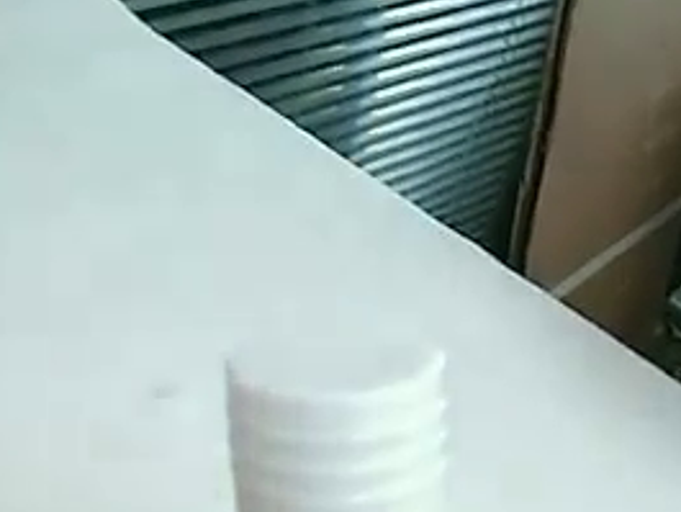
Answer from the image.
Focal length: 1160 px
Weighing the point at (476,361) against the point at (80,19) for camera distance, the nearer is the point at (476,361).
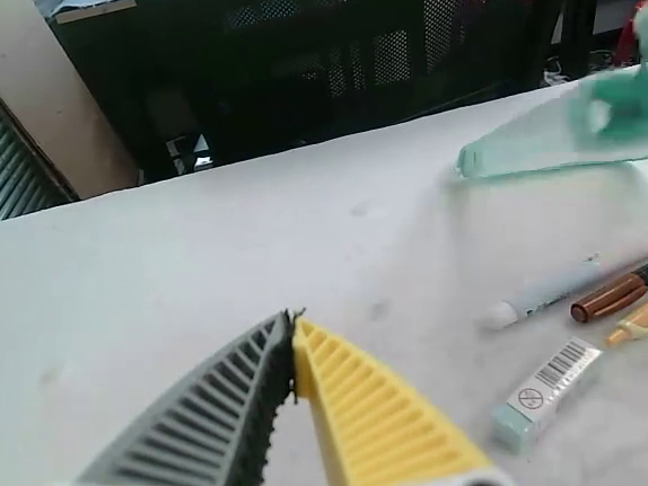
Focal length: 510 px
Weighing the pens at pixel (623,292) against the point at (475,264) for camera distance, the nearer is the pens at pixel (623,292).
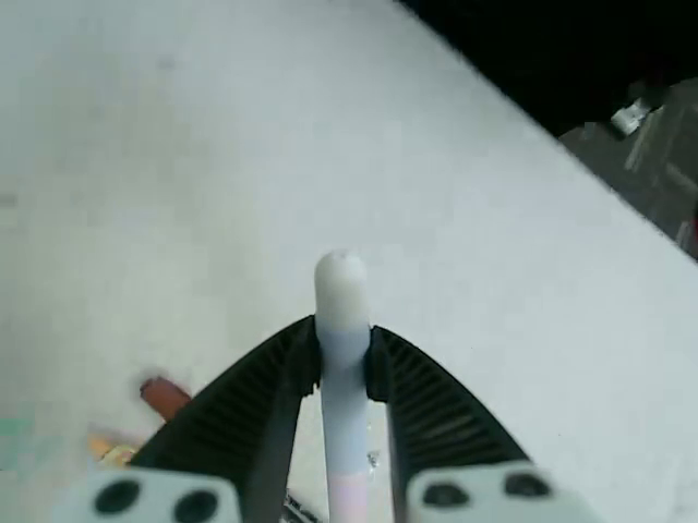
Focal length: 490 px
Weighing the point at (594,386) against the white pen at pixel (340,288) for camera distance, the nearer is the white pen at pixel (340,288).
